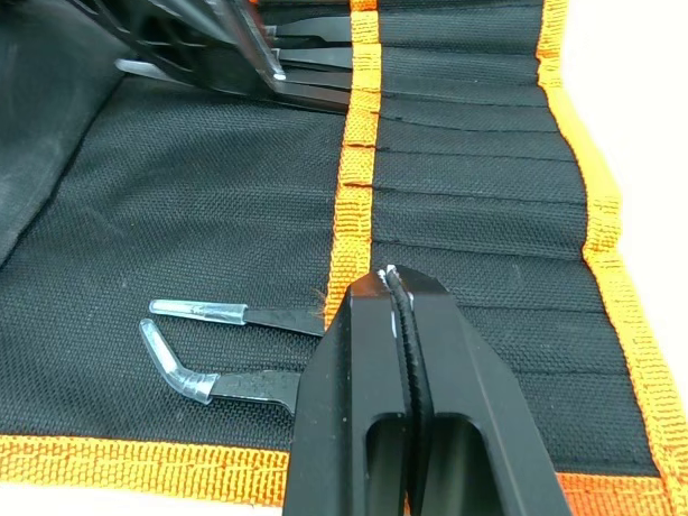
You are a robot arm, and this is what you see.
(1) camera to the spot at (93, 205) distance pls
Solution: 5 in
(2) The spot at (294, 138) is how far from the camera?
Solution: 5 in
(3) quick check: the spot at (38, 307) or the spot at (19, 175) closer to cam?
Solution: The spot at (38, 307)
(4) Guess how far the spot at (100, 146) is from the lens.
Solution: 5 in
